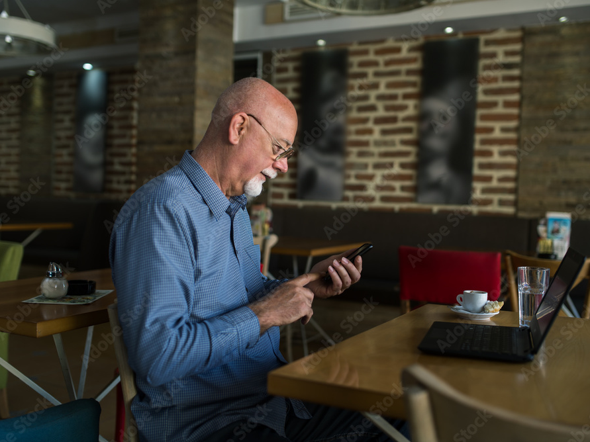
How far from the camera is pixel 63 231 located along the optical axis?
240 inches

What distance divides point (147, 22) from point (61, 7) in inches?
61.5

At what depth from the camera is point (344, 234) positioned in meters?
4.94

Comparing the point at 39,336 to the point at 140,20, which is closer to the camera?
the point at 39,336

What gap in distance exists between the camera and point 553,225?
11.5ft

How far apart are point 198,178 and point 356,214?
142 inches

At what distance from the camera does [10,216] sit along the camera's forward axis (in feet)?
21.3

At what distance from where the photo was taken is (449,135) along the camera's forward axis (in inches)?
186

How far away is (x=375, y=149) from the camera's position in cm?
506

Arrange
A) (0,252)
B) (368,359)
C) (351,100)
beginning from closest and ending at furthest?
(368,359)
(0,252)
(351,100)

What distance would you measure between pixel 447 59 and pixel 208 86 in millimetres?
1991

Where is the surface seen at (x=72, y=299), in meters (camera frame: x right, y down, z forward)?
(-0.67, 0.24, 1.70)

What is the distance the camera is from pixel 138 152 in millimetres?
4850

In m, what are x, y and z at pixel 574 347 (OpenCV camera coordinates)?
(0.61, 0.28, 1.25)

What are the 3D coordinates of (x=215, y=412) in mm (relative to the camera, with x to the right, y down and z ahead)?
(-175, 423, 1254)

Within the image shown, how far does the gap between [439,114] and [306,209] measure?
54.8 inches

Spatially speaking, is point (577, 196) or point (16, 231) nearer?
point (577, 196)

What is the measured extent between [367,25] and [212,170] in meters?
3.63

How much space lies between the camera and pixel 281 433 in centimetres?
128

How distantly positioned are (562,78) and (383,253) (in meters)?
1.93

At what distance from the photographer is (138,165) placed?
15.9 ft

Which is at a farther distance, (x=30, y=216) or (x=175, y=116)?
(x=30, y=216)

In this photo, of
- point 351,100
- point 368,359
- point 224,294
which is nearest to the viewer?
point 368,359
